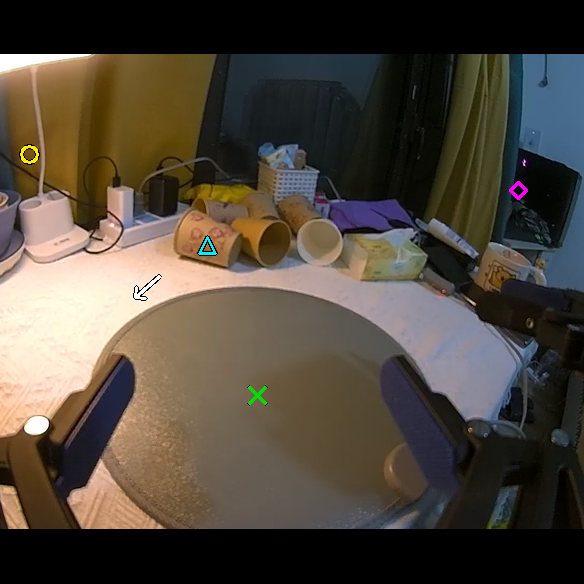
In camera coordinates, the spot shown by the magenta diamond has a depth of 1470 millimeters.
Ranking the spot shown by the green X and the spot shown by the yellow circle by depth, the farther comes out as the spot shown by the yellow circle.
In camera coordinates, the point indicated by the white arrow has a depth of 347 millimeters.
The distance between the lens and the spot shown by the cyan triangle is 425 millimeters.
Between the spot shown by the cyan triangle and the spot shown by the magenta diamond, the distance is 1838 millimeters.
